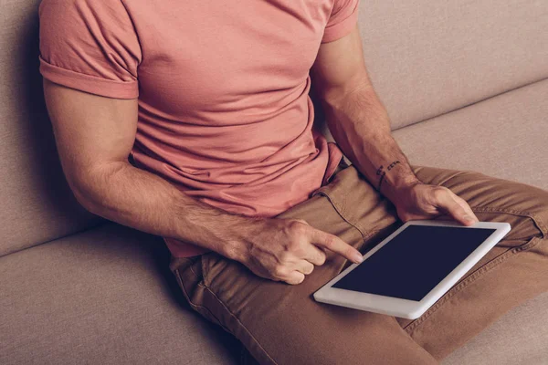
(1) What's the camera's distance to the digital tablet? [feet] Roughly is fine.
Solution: 4
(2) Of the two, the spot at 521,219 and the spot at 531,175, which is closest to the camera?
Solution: spot at 521,219
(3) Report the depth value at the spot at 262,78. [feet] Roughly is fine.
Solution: 4
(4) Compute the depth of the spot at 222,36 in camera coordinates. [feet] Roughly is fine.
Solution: 4
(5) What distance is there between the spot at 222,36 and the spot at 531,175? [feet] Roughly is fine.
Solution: 2
